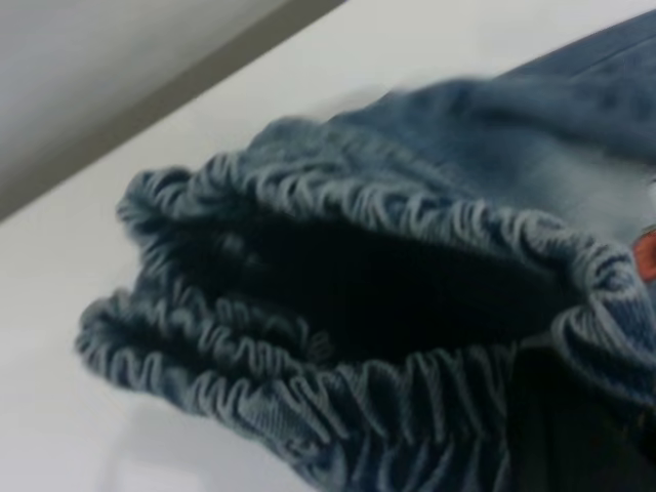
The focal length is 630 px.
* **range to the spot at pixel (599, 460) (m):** 0.088
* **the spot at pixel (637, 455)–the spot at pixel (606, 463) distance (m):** 0.008
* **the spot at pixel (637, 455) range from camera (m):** 0.092
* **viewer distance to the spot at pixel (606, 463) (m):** 0.088
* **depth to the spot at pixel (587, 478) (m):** 0.084
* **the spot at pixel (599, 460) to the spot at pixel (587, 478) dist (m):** 0.006
